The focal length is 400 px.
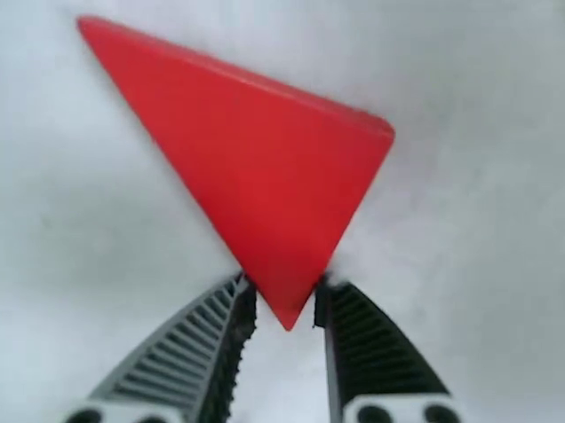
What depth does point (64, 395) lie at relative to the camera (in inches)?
5.69

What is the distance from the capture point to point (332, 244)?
0.109 metres

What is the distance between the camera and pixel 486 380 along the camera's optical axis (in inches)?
5.73

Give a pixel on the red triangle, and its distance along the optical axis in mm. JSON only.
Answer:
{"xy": [256, 167], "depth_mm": 96}

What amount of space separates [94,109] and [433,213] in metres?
0.088

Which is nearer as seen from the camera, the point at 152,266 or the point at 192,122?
the point at 192,122

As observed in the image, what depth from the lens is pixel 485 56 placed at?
0.286 ft

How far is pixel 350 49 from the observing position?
86 mm

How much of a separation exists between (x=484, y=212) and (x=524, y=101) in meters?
0.030

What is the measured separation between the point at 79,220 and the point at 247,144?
0.167 ft

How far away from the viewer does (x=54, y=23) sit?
82 millimetres

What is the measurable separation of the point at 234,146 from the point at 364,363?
57 millimetres

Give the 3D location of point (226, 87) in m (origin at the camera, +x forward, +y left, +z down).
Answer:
(0.085, 0.012, -0.026)

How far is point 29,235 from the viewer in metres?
0.108

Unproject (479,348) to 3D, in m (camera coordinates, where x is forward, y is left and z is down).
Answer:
(0.136, -0.066, 0.047)

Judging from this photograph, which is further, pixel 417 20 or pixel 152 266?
pixel 152 266

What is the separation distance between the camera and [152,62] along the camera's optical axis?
0.269ft

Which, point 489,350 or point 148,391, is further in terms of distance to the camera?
point 489,350
